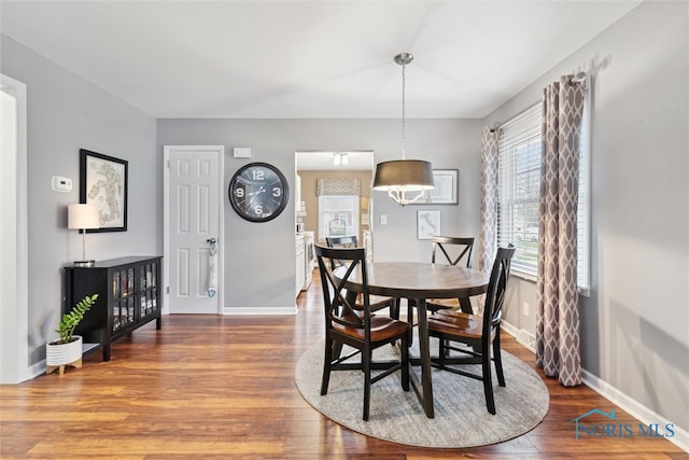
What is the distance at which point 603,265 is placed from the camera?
2080 millimetres

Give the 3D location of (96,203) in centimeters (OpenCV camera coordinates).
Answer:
(-232, -25, 290)

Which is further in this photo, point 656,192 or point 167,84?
point 167,84

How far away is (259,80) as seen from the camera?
2803 millimetres

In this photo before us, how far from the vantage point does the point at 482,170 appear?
3.56 meters

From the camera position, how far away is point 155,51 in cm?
234

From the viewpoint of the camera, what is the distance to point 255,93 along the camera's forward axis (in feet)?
10.1

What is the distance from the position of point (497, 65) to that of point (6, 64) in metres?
3.62

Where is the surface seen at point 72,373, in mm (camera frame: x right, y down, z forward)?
(-2074, 1092, 2365)

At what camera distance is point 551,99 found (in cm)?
231

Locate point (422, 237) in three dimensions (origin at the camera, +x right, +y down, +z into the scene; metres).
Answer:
(0.98, 0.09, 3.88)

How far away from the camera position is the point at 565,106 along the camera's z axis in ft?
7.13

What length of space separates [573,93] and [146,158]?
4.24m

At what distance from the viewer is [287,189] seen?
12.7ft

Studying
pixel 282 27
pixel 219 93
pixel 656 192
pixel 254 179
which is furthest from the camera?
pixel 254 179

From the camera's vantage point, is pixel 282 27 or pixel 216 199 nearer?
pixel 282 27

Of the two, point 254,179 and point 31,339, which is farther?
point 254,179

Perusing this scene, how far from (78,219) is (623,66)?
4.03m

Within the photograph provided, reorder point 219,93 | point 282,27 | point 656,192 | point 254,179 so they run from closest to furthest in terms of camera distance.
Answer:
point 656,192 → point 282,27 → point 219,93 → point 254,179

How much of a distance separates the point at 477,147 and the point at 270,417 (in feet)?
11.8

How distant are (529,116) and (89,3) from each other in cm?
342

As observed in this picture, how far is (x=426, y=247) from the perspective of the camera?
12.7 ft

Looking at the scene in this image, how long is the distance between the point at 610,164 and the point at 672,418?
4.84 ft
